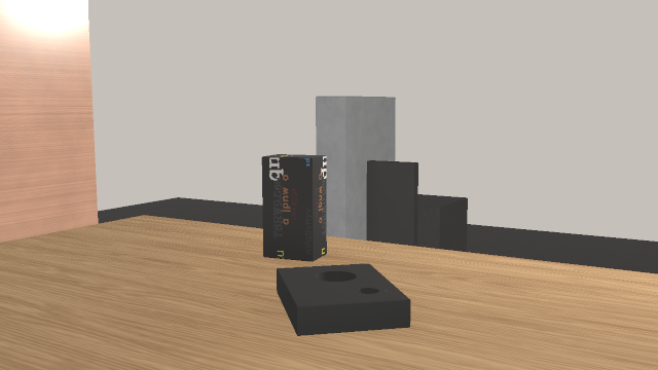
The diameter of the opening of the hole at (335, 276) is 2.9 cm.
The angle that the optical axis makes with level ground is 7 degrees.
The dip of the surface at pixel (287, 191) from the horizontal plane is 90 degrees.
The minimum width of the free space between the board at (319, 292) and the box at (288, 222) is 8.6 cm.
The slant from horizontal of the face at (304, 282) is 0 degrees.
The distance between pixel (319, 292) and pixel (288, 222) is 17.0 cm.
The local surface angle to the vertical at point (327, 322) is 0 degrees.
